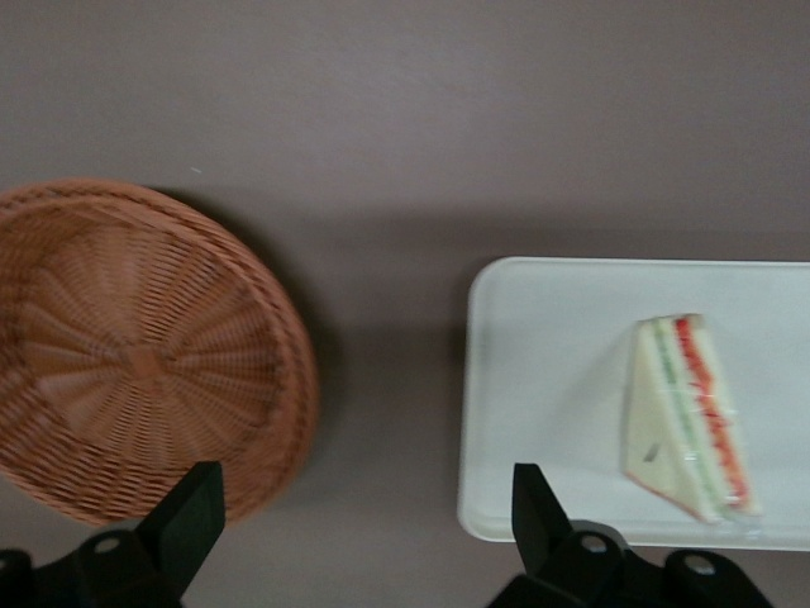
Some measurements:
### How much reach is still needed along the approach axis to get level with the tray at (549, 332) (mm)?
Still 233 millimetres.

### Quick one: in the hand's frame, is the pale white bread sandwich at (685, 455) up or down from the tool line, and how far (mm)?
The gripper should go 77 millimetres down.

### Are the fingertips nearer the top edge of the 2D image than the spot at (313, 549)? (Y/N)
Y.

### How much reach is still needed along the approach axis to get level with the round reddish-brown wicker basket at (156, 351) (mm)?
Still 238 millimetres.

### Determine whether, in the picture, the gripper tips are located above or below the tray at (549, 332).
In the picture, the gripper tips are below the tray at (549, 332).

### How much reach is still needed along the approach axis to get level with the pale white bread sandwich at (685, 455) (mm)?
Still 165 millimetres.

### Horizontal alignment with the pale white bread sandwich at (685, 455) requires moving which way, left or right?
Right, judging by the image.

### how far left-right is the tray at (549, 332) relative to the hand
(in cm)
Close to 12.7 centimetres to the right.

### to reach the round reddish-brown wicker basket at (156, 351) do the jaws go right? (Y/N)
N.

